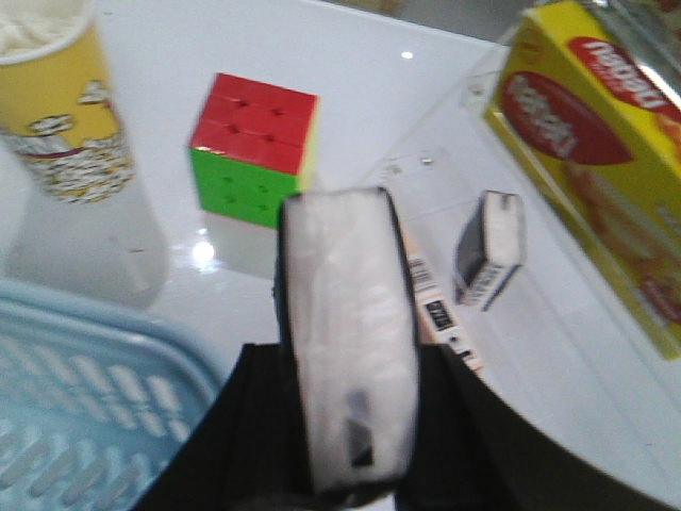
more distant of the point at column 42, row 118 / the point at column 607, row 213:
the point at column 42, row 118
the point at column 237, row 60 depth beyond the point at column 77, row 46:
24.3 centimetres
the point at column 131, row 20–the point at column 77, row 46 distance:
28.3 centimetres
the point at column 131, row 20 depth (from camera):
58.4 centimetres
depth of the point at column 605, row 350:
46.7 centimetres
